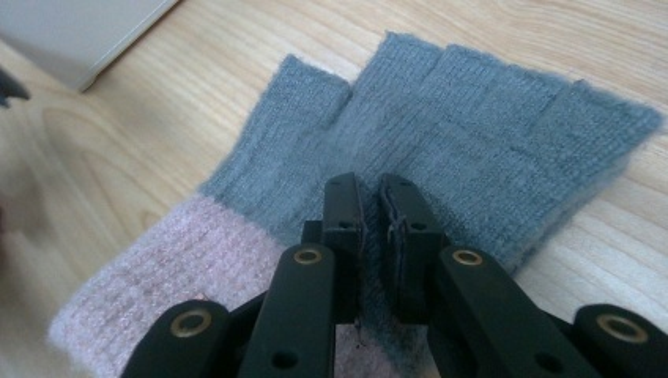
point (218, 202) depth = 11.9 centimeters.
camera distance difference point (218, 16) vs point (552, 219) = 8.5 centimeters.
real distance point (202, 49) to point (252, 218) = 10.8 centimeters.
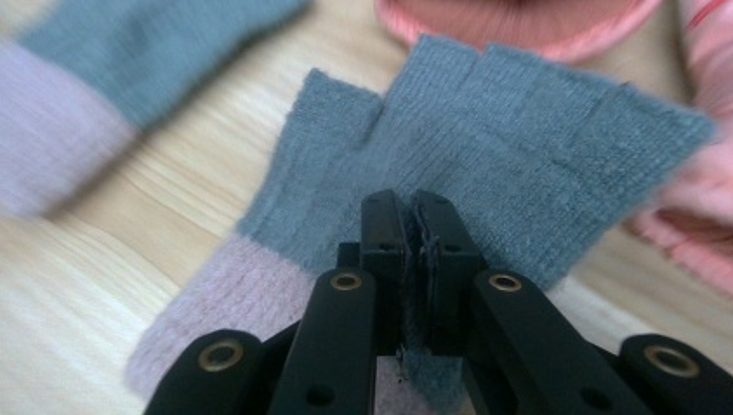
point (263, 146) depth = 15.6 centimeters.
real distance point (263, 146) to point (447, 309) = 11.2 centimeters.
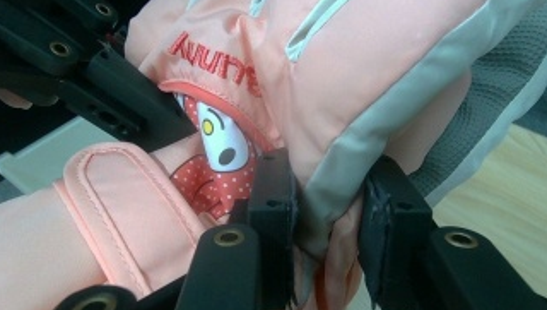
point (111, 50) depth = 12.1 centimeters.
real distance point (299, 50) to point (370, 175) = 3.5 centimeters.
